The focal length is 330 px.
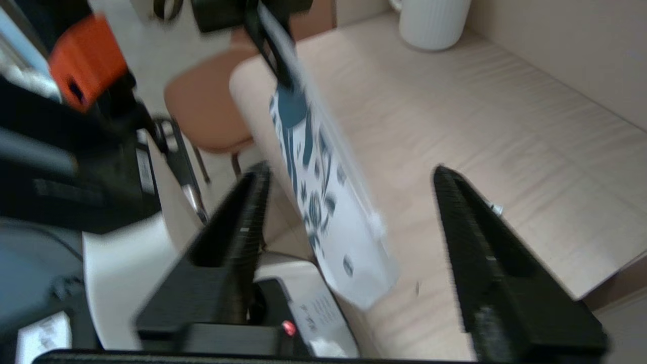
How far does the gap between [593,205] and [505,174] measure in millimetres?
80

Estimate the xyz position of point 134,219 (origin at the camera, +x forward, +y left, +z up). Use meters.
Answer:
(0.237, 0.138, -0.031)

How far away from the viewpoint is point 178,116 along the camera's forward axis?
0.938 meters

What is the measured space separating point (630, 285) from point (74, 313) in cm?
59.4

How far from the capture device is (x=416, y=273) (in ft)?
0.918

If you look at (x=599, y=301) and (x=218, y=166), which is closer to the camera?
(x=599, y=301)

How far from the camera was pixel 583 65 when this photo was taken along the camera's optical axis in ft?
1.278

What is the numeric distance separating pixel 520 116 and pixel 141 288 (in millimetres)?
426

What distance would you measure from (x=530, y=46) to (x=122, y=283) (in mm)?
533

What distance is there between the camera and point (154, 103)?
185.9 cm

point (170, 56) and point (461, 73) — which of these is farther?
point (170, 56)

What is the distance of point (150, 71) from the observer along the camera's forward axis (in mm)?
2067

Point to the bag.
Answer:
[323,201]

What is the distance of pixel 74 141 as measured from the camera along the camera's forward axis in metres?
0.257

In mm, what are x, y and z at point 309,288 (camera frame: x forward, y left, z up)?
(814, 38, -278)

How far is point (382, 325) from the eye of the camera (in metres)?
0.268

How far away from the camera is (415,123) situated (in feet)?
1.277

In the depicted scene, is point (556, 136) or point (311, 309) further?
point (311, 309)

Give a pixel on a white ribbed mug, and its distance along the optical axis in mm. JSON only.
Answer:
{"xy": [434, 23], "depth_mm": 437}
